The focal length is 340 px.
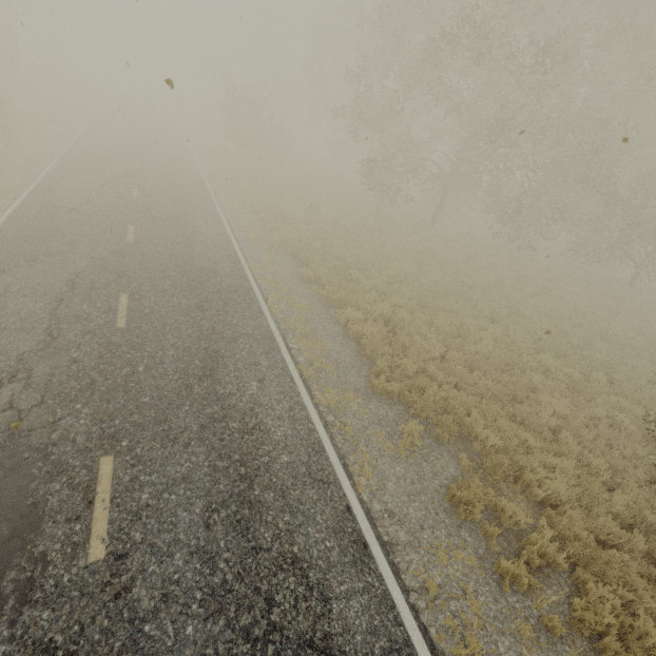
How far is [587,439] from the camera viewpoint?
28.1ft

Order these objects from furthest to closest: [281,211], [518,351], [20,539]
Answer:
[281,211] → [518,351] → [20,539]

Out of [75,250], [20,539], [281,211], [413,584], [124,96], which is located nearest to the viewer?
[20,539]

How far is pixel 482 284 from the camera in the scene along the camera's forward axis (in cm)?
1568

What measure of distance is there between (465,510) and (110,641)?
552cm

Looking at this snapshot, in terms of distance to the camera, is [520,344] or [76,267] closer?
[76,267]

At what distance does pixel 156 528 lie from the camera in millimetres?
4631

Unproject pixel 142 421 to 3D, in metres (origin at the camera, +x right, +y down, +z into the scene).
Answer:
(-3.24, 1.63, 5.93)

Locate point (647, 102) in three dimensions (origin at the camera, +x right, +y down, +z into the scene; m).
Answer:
(15.96, -11.28, 16.73)

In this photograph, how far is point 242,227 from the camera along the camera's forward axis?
1565cm

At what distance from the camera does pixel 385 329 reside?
33.8ft

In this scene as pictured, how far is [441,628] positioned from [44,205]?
16650 mm

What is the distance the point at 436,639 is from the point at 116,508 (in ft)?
15.4

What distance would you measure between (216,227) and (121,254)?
15.7ft

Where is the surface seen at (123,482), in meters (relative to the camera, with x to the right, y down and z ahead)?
(-3.02, 2.28, 5.02)

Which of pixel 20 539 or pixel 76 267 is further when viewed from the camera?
pixel 76 267

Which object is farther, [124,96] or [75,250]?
[124,96]

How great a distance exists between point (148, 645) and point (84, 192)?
16.2 m

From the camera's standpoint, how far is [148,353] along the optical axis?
730cm

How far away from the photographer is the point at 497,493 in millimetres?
6642

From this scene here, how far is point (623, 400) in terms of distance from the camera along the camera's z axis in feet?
32.4
